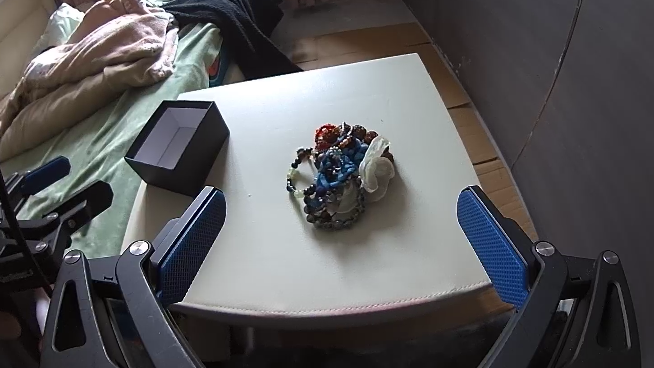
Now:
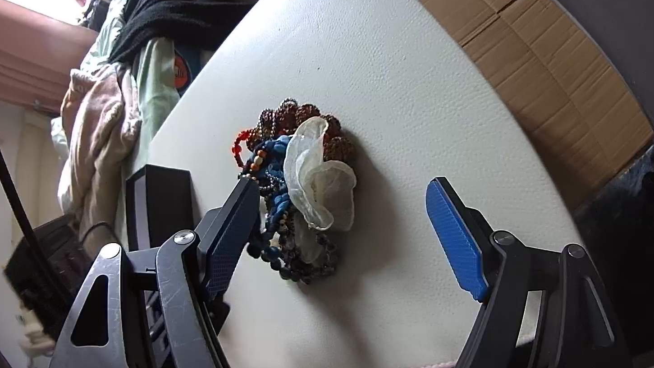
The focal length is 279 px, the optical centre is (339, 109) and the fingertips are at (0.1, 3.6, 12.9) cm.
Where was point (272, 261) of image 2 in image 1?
[310, 207]
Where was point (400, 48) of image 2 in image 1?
[435, 136]
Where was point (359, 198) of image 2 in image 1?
[385, 189]
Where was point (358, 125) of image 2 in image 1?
[396, 156]
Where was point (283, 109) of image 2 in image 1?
[357, 127]
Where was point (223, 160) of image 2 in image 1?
[270, 142]
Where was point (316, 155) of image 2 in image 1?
[378, 154]
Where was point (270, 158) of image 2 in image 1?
[348, 145]
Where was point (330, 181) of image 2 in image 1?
[381, 169]
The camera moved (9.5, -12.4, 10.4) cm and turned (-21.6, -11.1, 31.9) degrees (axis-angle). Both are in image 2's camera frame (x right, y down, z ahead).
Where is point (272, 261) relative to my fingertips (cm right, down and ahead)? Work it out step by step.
Same point in image 1: (310, 207)
Lens distortion: too large to triangulate
Depth: about 16.8 cm
Right of the camera: about -4.6 cm
Down from the camera: about 10.5 cm
Offset = (right, down, depth) - fingertips = (-4.6, 10.5, 16.8) - (0.1, 3.6, 12.9) = (-4.7, 6.9, 3.9) cm
Between the fingers? no
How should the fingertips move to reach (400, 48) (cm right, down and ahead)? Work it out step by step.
Same point in image 1: (435, 136)
Lens distortion: small
With the camera's turn undone = (435, 136) rotated by (21.6, 11.1, -31.9) degrees = (477, -52)
Shift in y = -52 - 48 = -100 px
Pixels from centre = -52 - 109 = -161 px
Depth = (focal length * move down - pixels from centre * move ahead) / shift = (279 * (-12.4) - (-161) * 10.4) / (-100) = (-3459.6 - (-1674.4)) / (-100) = -1785.2 / (-100) = 17.9 cm
Right of the camera = (x - centre x) * depth / focal length = (400 - 339) * 17.9 / 279 = 3.9 cm
Down from the camera = (y - centre y) * depth / focal length = (48 - 109) * 17.9 / 279 = -3.9 cm
Offset = (right, down, depth) - fingertips = (3.9, -3.9, 17.9) - (0.1, 3.6, 12.9) = (3.8, -7.5, 5.0) cm
Between the fingers? no
